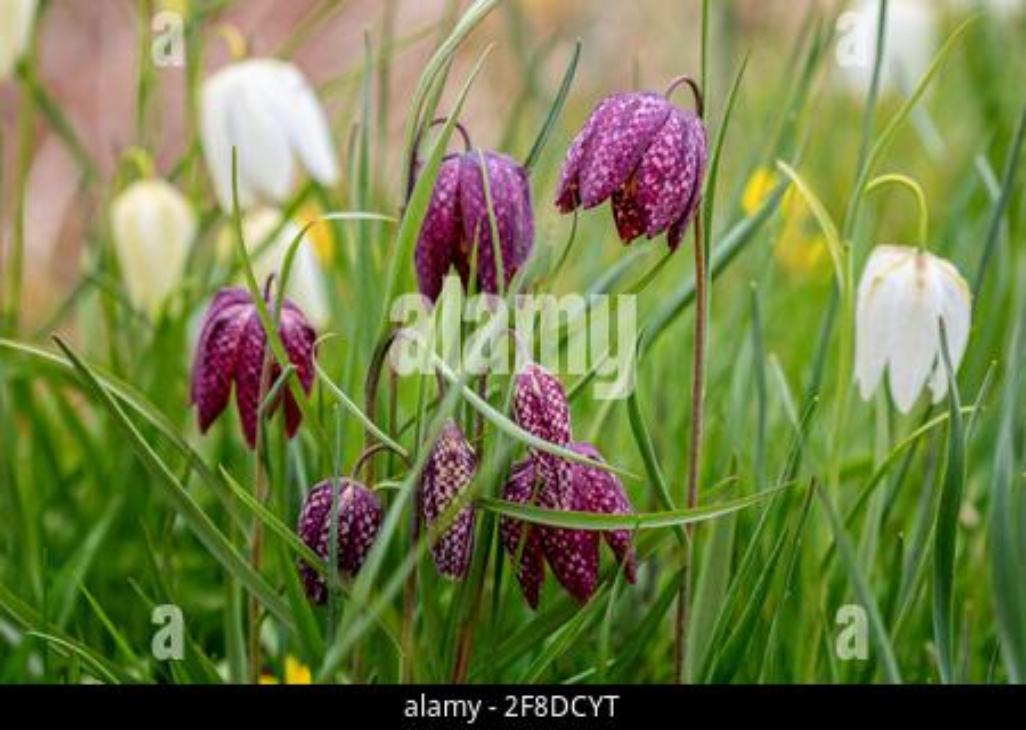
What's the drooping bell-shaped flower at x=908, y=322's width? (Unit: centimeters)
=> 3.0 centimetres
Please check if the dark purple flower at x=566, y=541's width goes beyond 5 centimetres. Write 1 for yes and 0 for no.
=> 0
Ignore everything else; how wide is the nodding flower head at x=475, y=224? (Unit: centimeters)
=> 2.7 centimetres
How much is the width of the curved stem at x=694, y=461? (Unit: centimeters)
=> 0.2 centimetres
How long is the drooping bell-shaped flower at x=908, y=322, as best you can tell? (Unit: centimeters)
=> 4.3 centimetres
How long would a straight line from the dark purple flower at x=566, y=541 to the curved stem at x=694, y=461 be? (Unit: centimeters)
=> 4.2 centimetres
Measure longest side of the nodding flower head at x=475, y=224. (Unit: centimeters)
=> 3.9 centimetres
